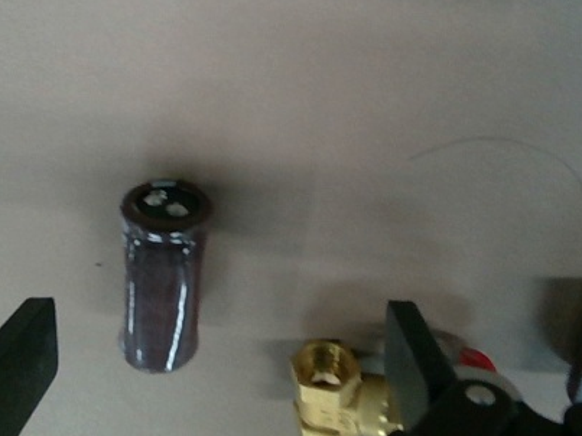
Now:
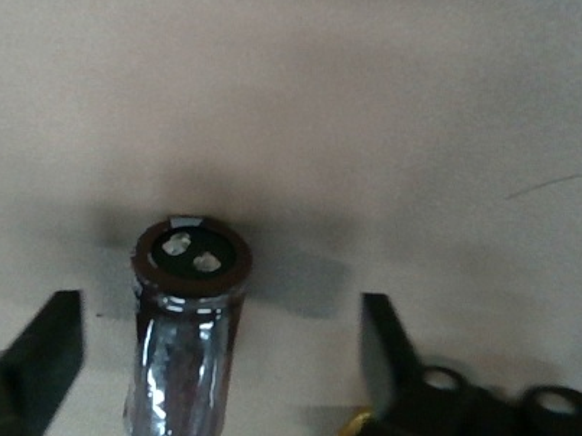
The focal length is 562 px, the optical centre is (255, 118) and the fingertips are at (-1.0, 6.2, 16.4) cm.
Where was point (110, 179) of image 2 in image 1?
[103, 149]
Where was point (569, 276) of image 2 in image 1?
[466, 223]
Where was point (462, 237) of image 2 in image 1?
[377, 191]
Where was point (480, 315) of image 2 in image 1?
[397, 257]
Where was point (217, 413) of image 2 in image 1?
[191, 335]
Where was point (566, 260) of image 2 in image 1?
[462, 210]
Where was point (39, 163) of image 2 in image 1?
[38, 134]
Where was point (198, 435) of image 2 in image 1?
[178, 351]
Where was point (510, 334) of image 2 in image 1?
[423, 272]
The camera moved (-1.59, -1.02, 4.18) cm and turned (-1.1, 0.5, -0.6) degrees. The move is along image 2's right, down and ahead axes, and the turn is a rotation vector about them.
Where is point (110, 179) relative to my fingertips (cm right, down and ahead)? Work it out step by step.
Match in image 1: (103, 149)
Lens distortion: small
With the camera's turn undone = (103, 149) rotated by (1.1, -0.5, 0.6) degrees = (98, 137)
Shift in y = 137 - 179 = -42 px
Pixels from centre = 137 - 118 = 19 px
Depth = (focal length * move down - pixels from centre * move ahead) / shift = (562 * (-1.02) - 19 * 4.18) / (-42) = (-573.24 - 79.42) / (-42) = -652.66 / (-42) = 15.5 cm
Right of the camera = (x - centre x) * depth / focal length = (110 - 255) * 15.5 / 562 = -4.0 cm
Down from the camera = (y - centre y) * depth / focal length = (179 - 118) * 15.5 / 562 = 1.7 cm
From the fingertips = (right, down, depth) - fingertips = (-4.0, 1.7, 15.5) - (-1.0, 6.2, 16.4) = (-3.0, -4.5, -0.9) cm
Between the fingers? no
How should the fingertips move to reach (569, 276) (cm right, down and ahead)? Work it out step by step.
Match in image 1: (466, 223)
Lens distortion: small
With the camera's turn undone = (466, 223) rotated by (1.1, -0.5, 0.6) degrees = (459, 214)
Shift in x = 459 - 569 = -110 px
Pixels from centre = 459 - 255 = 204 px
Depth = (focal length * move right - pixels from centre * move ahead) / shift = (562 * (-1.59) - 204 * 4.18) / (-110) = (-893.58 - 852.72) / (-110) = -1746.3 / (-110) = 15.9 cm
Right of the camera = (x - centre x) * depth / focal length = (569 - 255) * 15.9 / 562 = 8.9 cm
Down from the camera = (y - centre y) * depth / focal length = (276 - 118) * 15.9 / 562 = 4.5 cm
From the fingertips = (right, down, depth) - fingertips = (8.9, 4.5, 15.9) - (-1.0, 6.2, 16.4) = (9.9, -1.7, -0.5) cm
Between the fingers? no
